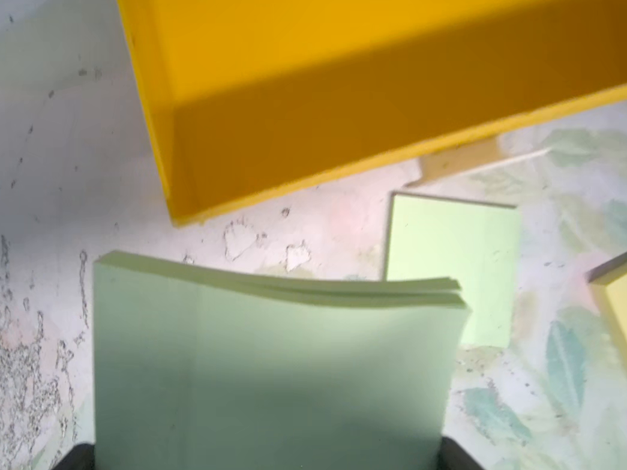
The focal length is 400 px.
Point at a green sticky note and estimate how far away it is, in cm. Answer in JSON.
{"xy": [455, 239], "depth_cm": 23.9}
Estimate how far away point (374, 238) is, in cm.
23.6
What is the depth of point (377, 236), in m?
0.236
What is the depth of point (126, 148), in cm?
23.2
